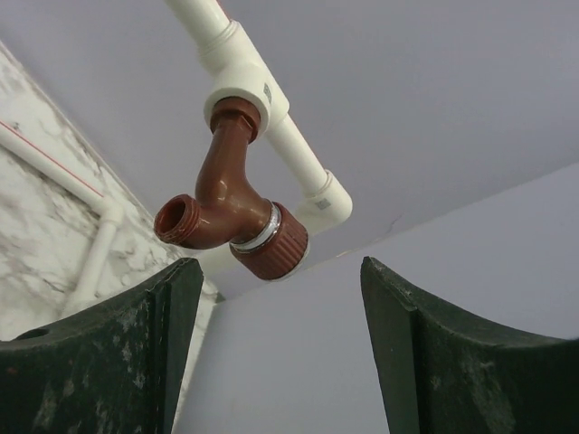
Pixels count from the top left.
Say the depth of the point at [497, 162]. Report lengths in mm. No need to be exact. 583
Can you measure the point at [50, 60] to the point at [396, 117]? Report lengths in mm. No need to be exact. 548
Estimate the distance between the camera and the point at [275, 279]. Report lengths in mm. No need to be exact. 189
